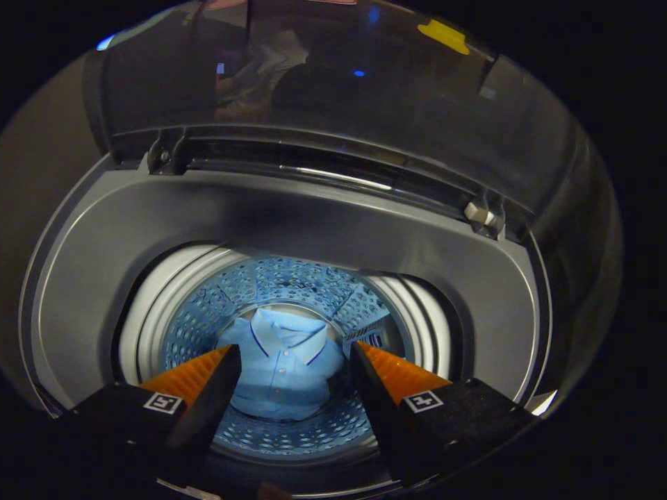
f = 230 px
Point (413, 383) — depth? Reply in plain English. Close to 90 millimetres.
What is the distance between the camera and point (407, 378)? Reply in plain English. I'd say 96 millimetres.
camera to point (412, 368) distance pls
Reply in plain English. Estimated at 108 millimetres.
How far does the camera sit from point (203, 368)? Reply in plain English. 95 millimetres or so.
